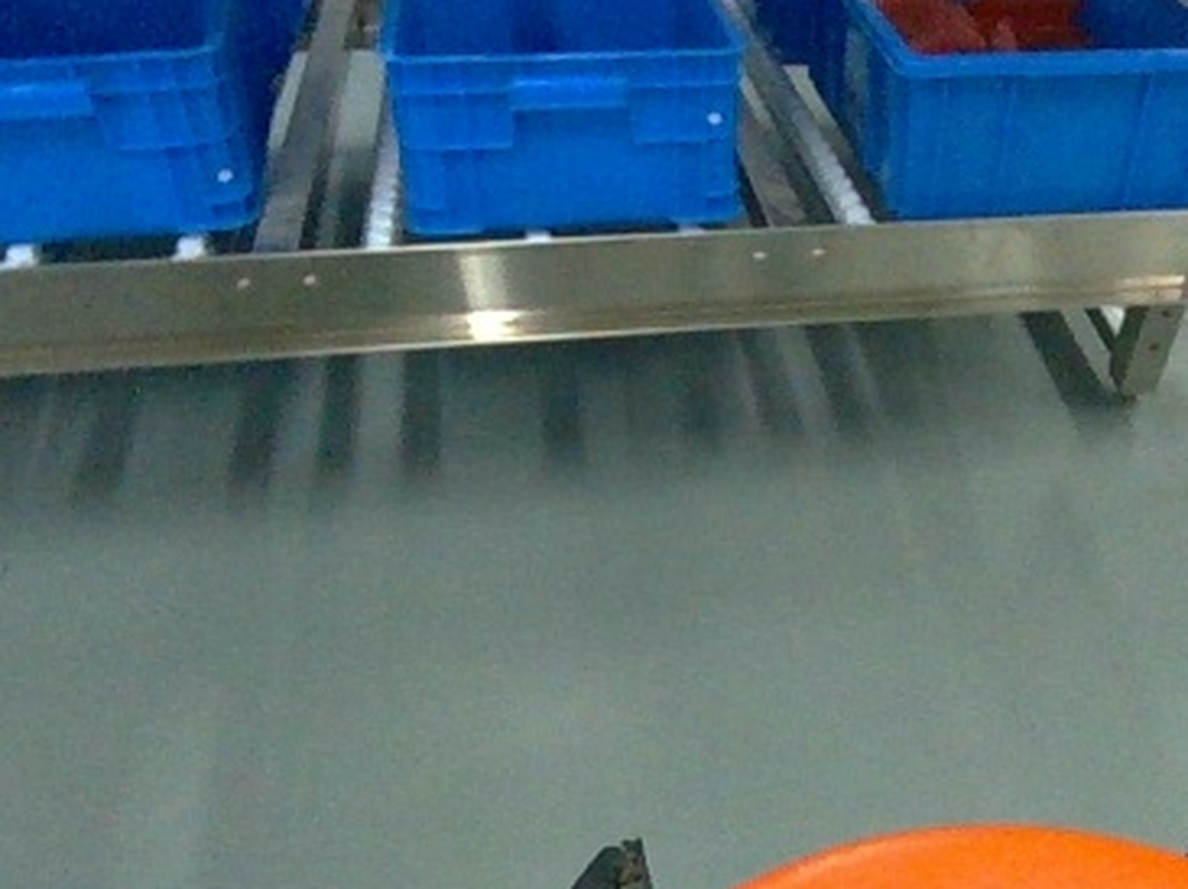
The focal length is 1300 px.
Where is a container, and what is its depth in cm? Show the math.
Position in the image: (511, 85)
Endpoints: (389, 89), (739, 71)
Span in the image = sqrt((739 - 389)**2 + (89 - 71)**2) = 350 px
True span ~ 31.0 cm
Distance from the camera = focal length * true span / span in the image = 1300 * 31.0 / 350 = 115.1 cm
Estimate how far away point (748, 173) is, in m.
1.335
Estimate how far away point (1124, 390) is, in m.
1.651
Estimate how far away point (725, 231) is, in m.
1.218
